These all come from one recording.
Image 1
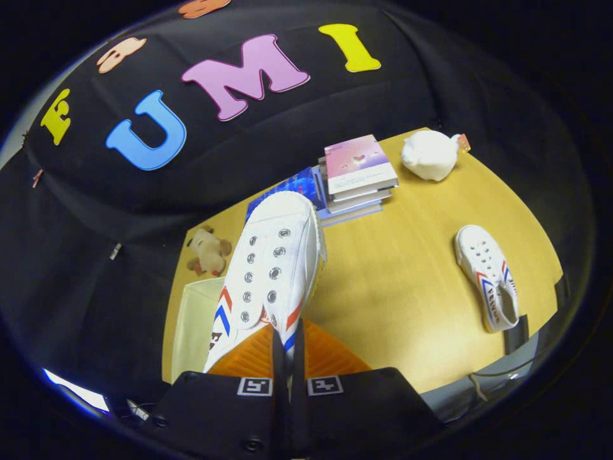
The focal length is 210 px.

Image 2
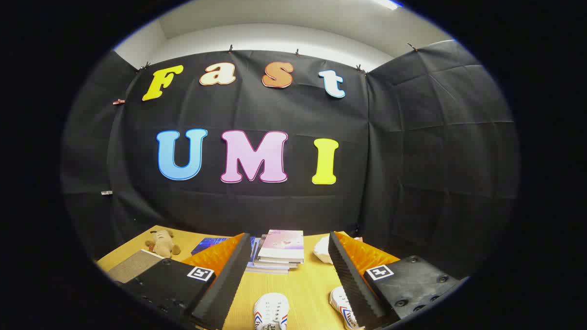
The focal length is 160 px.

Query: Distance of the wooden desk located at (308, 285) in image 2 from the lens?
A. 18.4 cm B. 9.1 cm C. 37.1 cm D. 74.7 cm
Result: C
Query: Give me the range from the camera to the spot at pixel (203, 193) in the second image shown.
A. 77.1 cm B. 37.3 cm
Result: A
